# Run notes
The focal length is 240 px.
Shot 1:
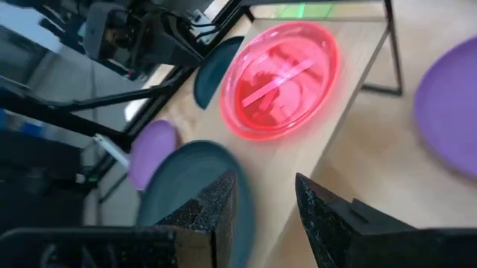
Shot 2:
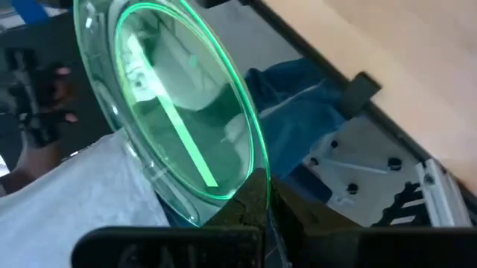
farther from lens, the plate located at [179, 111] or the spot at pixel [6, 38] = spot at pixel [6, 38]
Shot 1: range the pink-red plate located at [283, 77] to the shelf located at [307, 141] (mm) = 93
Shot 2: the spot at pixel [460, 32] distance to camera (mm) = 166
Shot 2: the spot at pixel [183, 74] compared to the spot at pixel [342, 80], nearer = spot at pixel [183, 74]
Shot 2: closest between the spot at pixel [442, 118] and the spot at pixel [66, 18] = spot at pixel [442, 118]
